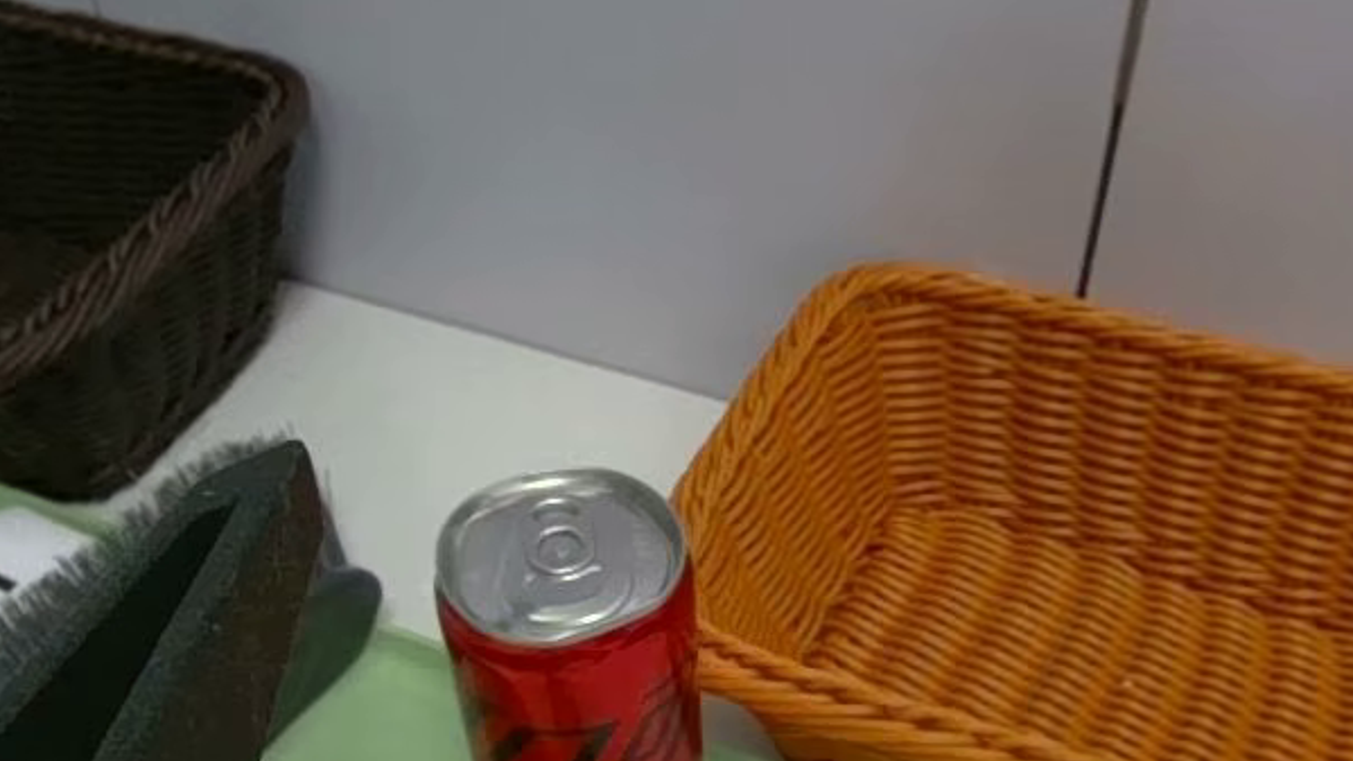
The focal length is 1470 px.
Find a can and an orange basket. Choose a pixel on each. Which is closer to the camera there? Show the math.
Can: at (563, 549), depth: about 32.0 cm
Orange basket: at (1085, 624), depth: about 49.5 cm
Comparison: 32.0 < 49.5
Closer: can
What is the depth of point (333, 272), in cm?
63.1
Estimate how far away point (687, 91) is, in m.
0.50
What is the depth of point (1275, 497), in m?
0.48
